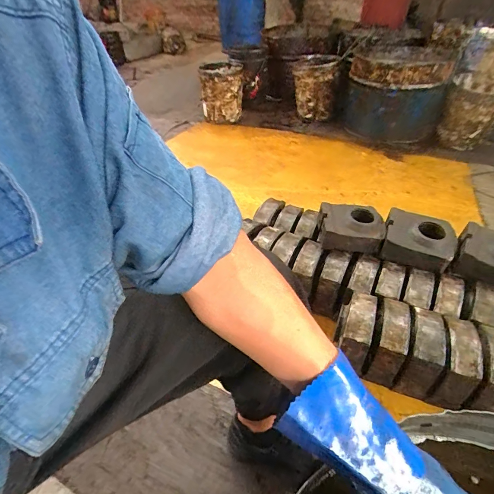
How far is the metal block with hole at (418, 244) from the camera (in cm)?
97.1
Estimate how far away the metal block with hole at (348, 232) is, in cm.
101.8
